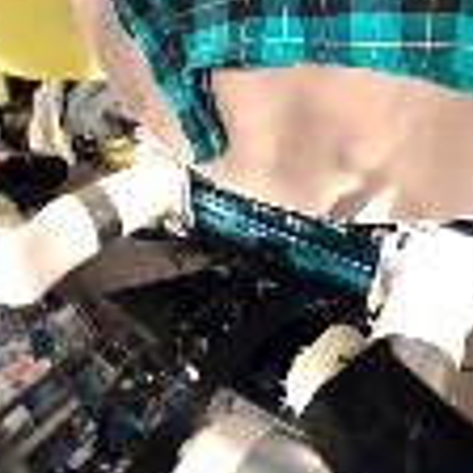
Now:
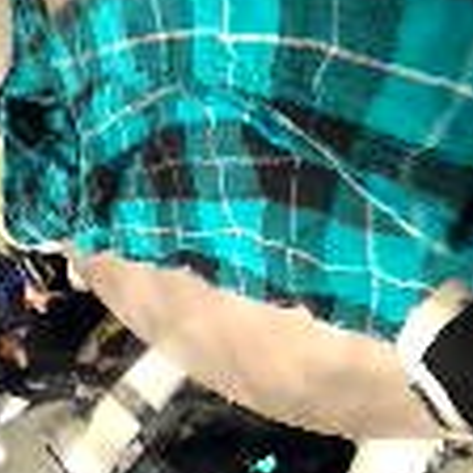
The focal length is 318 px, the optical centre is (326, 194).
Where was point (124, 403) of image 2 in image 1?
[88, 206]
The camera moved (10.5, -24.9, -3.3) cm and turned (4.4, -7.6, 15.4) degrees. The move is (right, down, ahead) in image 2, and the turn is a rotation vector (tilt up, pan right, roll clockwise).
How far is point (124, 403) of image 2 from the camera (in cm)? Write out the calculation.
Same point in image 1: (88, 206)
Lens distortion: too large to triangulate
Depth ~ 44.4 cm
